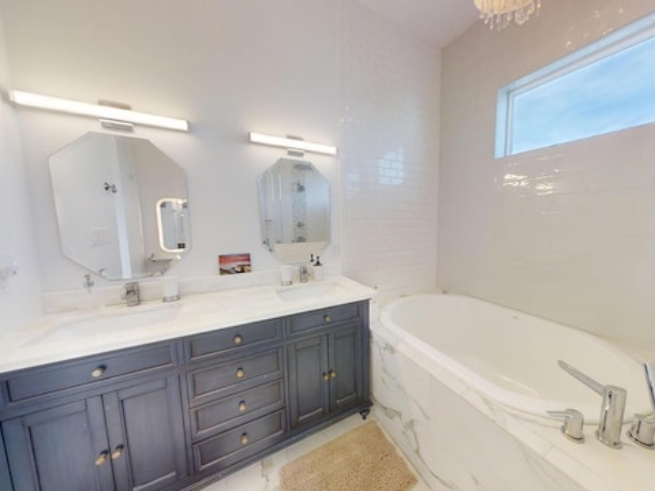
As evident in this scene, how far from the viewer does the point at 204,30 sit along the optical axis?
1.70 meters

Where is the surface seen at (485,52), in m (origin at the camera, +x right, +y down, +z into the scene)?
(1.30, -1.57, 1.96)

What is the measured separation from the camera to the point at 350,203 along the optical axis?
85.3 inches

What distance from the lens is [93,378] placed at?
1.21m

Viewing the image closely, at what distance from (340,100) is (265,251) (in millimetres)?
1290

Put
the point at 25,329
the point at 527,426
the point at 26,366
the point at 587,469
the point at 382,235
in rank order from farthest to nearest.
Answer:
the point at 382,235 > the point at 25,329 > the point at 26,366 > the point at 527,426 > the point at 587,469

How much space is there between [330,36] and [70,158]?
1.78m

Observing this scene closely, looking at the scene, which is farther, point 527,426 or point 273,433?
point 273,433

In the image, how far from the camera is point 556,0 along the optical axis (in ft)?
4.87

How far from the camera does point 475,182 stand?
6.96 feet

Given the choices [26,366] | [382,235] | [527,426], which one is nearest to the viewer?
[527,426]

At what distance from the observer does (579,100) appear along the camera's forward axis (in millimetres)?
1517

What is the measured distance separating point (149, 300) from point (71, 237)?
470 millimetres

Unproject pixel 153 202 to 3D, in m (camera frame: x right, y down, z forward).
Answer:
(-0.95, -0.25, 1.70)

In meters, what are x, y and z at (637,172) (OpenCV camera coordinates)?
(1.72, -0.40, 1.19)

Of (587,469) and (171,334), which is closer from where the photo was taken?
(587,469)

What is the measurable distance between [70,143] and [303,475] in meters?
2.07

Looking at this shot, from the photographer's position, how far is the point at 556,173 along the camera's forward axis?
1560 millimetres

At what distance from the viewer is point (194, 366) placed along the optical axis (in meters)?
1.35

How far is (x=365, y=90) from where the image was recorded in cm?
213

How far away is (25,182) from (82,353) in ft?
3.08

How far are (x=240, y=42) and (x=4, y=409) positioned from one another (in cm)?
205
